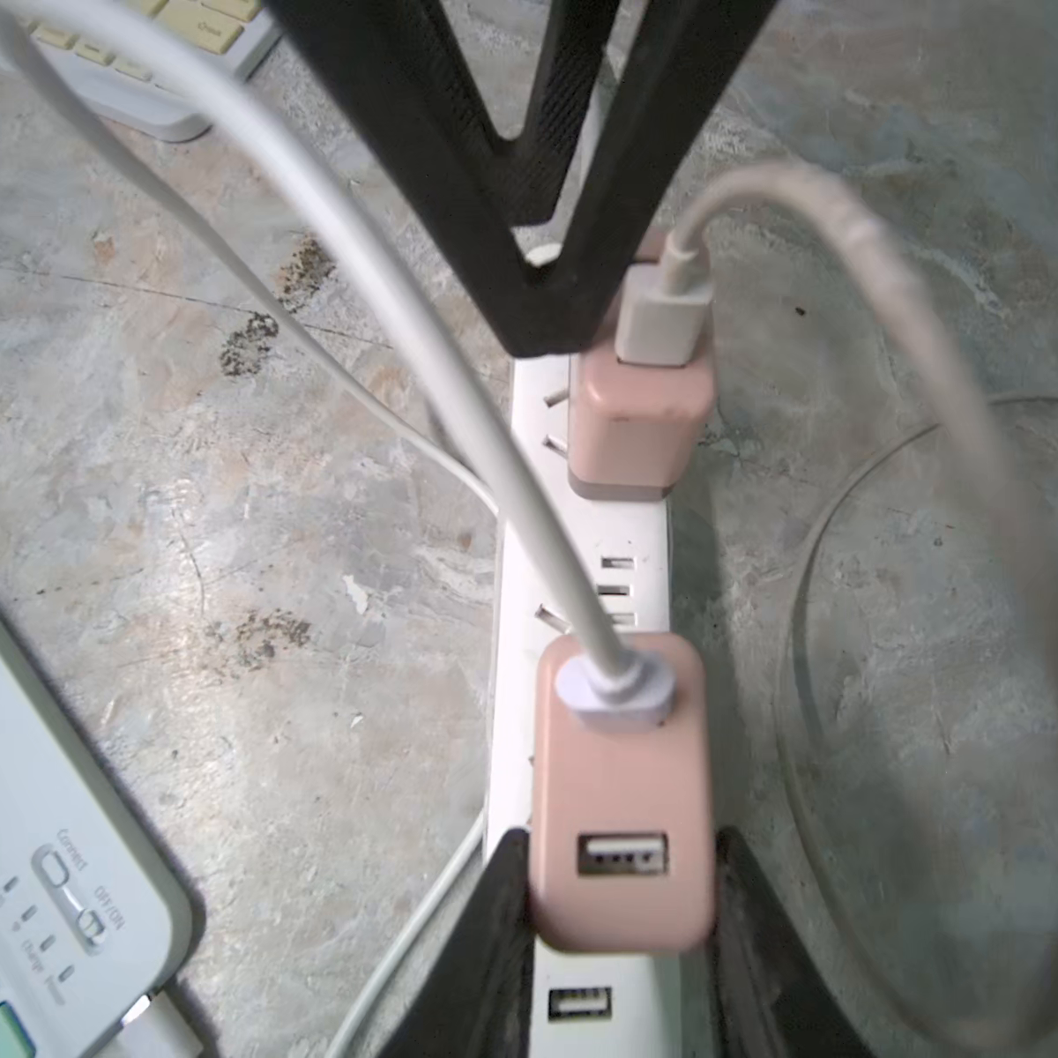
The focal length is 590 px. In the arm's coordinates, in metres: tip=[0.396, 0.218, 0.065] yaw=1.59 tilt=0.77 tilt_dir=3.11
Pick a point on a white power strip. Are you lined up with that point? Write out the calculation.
White power strip: pixel (624, 568)
Going straight down, the gripper lands at: (611, 861)
Offset right in the image ~ 0.004 m
Offset up in the image ~ 0.050 m
Image right, in the arm's axes = (cos(yaw), sin(yaw)) = (cos(1.59), sin(1.59)) = (-0.019, 1.000)
Image up, in the arm's axes = (-sin(yaw), cos(yaw)) = (-1.000, -0.019)
Move = offset right * image right + offset up * image up = 0.004 * (-0.019, 1.000) + 0.050 * (-1.000, -0.019) = (-0.050, 0.003) m
New position = tip + move = (0.396, 0.218) + (-0.050, 0.003) = (0.346, 0.221) m
Length of the move = sqrt((-0.050)**2 + 0.003**2) = 0.050 m
Lined up (within 0.02 m)? 0.050 >= 0.02, so no
